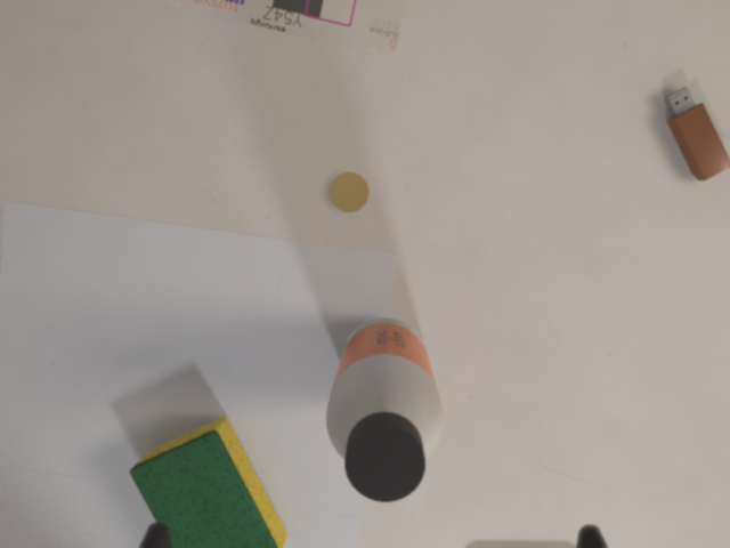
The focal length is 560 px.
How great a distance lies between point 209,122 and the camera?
0.328m

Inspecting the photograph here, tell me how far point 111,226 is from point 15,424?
144mm

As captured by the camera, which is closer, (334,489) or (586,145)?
(586,145)

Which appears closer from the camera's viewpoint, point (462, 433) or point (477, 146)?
point (477, 146)

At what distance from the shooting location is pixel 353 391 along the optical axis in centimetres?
23.5

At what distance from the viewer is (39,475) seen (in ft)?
1.179

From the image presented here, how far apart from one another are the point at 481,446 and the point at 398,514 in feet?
0.226

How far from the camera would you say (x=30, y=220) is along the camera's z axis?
33.9cm

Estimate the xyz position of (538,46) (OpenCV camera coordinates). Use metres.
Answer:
(0.099, -0.130, 0.317)

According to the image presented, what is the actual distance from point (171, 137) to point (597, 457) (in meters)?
0.324

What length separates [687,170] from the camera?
0.323m

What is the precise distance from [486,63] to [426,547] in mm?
300

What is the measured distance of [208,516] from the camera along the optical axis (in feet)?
1.082

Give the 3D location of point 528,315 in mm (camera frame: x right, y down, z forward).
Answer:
(99, 25, 336)

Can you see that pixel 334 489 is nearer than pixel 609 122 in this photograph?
No

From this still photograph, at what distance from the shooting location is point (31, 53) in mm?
327

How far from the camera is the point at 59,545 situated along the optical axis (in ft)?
1.197
